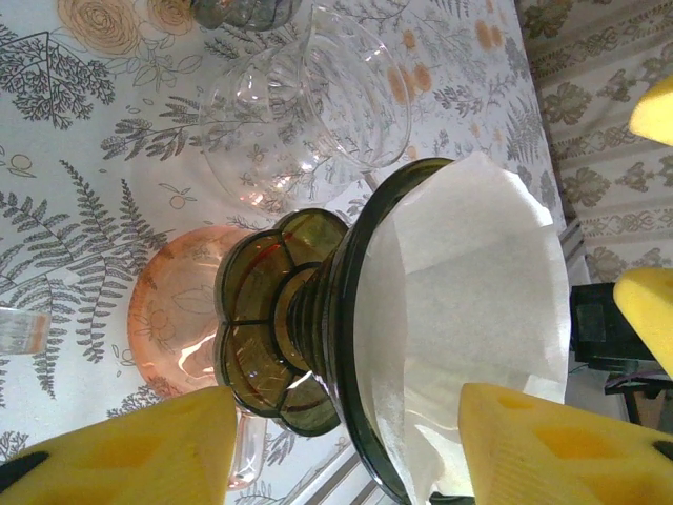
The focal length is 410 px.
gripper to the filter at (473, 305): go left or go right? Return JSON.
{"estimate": "right"}
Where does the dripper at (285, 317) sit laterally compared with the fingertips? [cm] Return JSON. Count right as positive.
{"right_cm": -2.4}
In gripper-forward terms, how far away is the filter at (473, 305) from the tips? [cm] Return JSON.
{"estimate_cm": 3.9}
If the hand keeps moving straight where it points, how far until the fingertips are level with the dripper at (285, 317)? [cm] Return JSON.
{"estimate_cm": 7.1}
